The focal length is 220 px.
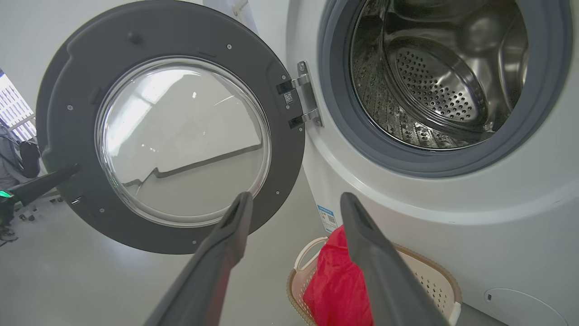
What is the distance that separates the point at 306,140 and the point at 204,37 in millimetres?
293

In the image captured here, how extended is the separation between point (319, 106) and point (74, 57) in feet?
1.338

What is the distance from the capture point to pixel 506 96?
460 millimetres

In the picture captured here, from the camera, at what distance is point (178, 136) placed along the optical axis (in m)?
0.377

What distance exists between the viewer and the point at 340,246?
469 millimetres

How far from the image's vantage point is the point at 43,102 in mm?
315

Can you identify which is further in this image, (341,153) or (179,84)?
(341,153)

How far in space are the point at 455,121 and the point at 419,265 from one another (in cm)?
39.7

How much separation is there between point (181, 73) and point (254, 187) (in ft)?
0.788

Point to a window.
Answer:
(10, 106)

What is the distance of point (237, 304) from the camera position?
601 mm

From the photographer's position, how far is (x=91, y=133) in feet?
1.117

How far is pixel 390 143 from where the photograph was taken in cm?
43.5

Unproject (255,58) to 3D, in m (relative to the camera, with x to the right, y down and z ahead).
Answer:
(-0.056, -0.184, 0.392)

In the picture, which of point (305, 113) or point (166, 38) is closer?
point (166, 38)

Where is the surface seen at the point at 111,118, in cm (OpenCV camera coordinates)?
(-27.5, -6.8, 34.2)

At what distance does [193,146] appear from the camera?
0.392 meters

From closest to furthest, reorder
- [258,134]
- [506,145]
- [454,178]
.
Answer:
1. [506,145]
2. [454,178]
3. [258,134]
